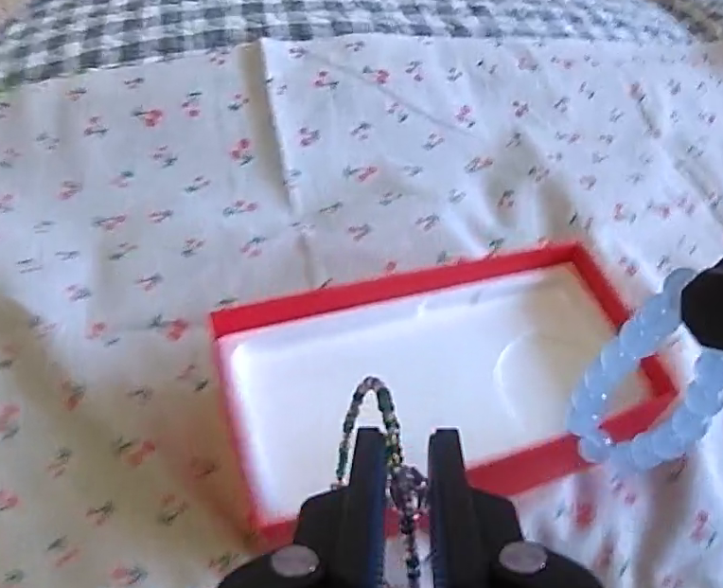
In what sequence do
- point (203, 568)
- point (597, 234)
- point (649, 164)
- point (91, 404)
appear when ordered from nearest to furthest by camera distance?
point (203, 568) → point (91, 404) → point (597, 234) → point (649, 164)

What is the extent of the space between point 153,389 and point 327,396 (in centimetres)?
8.8

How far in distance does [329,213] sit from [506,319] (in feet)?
0.41

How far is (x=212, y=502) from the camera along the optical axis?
0.23m

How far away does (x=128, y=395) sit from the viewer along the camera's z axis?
0.24 m

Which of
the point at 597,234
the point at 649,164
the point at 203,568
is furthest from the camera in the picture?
the point at 649,164

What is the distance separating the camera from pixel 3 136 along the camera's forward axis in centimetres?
32.3

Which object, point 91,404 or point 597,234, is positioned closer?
point 91,404

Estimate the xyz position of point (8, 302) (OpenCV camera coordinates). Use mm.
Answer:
(-180, 4, 257)

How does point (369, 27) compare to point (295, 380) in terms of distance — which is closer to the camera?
point (295, 380)

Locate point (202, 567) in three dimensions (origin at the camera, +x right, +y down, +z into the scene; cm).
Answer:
(-6.5, 10.8, 20.8)

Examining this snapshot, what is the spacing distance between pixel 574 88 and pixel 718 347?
34.7 centimetres

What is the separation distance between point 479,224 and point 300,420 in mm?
173

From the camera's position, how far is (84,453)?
231 millimetres

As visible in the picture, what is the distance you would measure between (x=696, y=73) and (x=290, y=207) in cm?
38.7

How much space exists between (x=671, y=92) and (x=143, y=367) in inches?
17.54

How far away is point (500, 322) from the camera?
259mm

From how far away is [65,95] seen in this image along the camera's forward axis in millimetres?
333

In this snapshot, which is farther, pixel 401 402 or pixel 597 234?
pixel 597 234

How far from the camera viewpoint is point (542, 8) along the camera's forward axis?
18.33 inches

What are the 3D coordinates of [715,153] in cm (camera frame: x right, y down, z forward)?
(28.1, -11.4, 39.4)

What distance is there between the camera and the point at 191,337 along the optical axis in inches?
11.02

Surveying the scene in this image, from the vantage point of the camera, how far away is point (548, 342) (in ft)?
0.84
